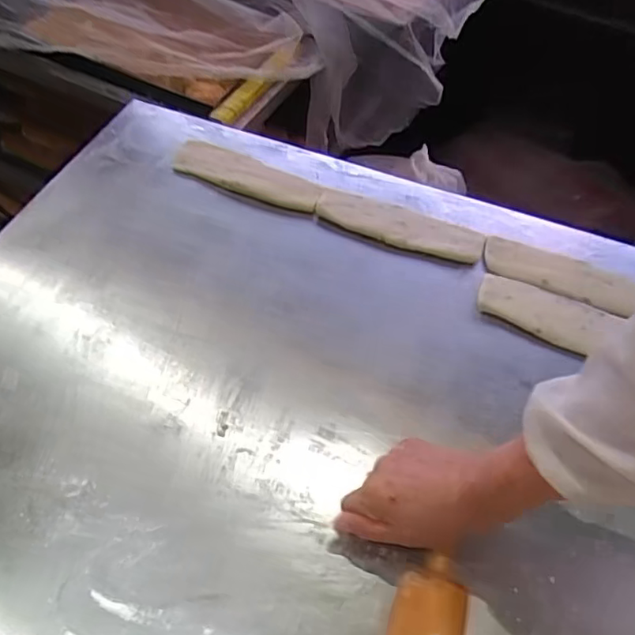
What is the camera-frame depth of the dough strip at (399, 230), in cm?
70.6
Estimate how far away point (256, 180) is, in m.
0.737
